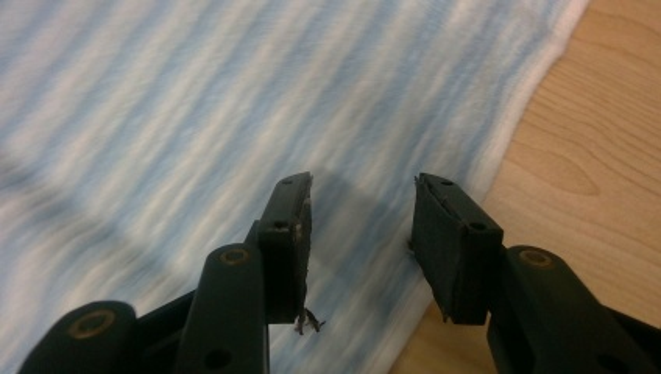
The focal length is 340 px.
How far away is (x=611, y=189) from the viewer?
0.386 ft

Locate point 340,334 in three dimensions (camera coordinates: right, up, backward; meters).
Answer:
(0.003, -0.042, -0.095)

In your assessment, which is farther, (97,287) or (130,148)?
(130,148)

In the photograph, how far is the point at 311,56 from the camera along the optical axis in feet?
0.425

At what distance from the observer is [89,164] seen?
0.417ft

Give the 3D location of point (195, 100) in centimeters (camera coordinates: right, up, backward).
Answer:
(-5.1, 3.3, -12.9)

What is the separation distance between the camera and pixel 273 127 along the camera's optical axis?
0.416ft

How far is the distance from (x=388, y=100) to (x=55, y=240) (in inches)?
5.24

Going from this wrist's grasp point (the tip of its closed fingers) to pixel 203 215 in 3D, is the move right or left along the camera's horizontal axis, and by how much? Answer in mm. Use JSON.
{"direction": "left", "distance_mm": 50}

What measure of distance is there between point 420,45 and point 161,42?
3.98 inches

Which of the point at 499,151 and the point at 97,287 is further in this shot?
the point at 499,151

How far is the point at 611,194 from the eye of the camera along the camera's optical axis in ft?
0.385

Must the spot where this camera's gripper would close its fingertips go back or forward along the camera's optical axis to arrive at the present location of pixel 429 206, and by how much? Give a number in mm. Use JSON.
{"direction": "back", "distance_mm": 27}

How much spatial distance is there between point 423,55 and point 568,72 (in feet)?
0.176

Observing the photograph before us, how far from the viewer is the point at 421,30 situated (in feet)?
0.424

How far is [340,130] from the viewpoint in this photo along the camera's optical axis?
12.5cm

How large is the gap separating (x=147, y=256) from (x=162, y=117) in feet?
0.176

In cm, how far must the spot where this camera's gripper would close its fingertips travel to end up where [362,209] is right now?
0.2

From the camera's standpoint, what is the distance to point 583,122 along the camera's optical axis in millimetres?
121

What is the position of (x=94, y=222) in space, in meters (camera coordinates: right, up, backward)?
(-0.087, -0.013, -0.124)

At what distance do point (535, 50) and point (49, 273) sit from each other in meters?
0.193

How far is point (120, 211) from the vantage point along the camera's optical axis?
0.124 meters

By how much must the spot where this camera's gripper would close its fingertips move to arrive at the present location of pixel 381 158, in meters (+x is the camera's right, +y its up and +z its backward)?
(0.009, 0.016, -0.006)

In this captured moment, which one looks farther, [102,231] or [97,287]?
[102,231]

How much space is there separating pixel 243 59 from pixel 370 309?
0.338 feet
